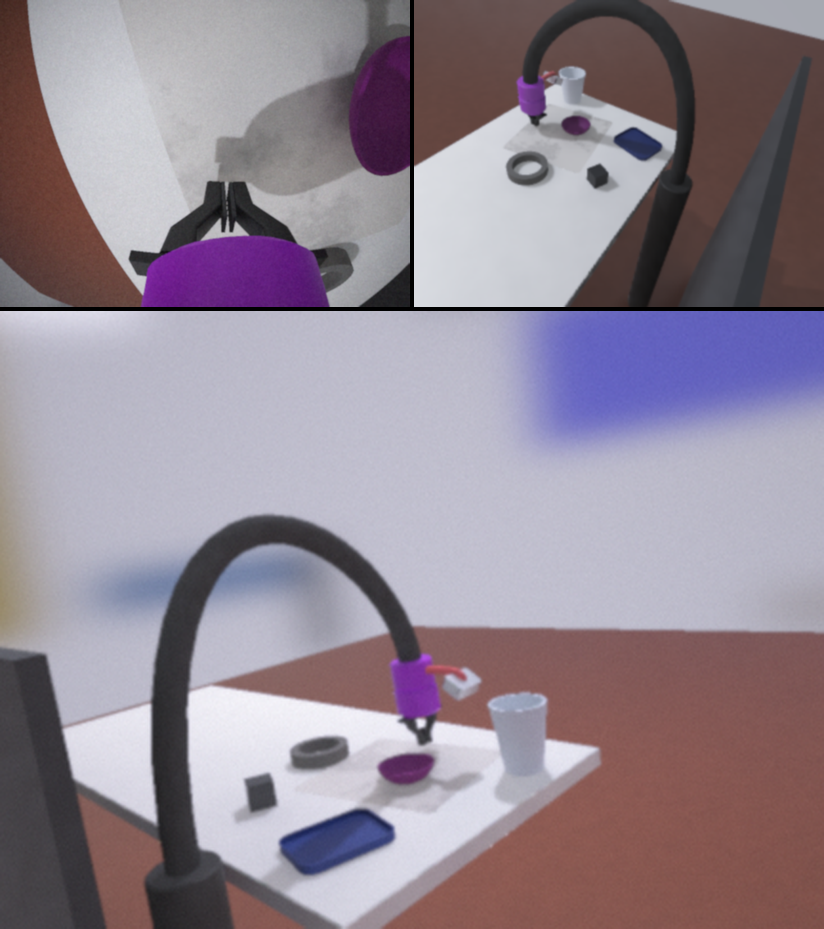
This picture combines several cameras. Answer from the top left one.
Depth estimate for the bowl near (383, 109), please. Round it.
The camera is 11 cm from the bowl near (383, 109).
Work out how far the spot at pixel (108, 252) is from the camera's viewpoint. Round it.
Depth: 153 cm.
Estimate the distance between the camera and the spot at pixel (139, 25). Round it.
It's about 10 cm away.
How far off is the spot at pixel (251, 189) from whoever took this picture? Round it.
I'd estimate 15 cm.
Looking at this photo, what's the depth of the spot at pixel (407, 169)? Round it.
13 cm.
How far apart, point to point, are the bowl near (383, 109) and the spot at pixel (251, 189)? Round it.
Close to 11 cm.
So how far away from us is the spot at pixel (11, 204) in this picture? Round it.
I'd estimate 136 cm.
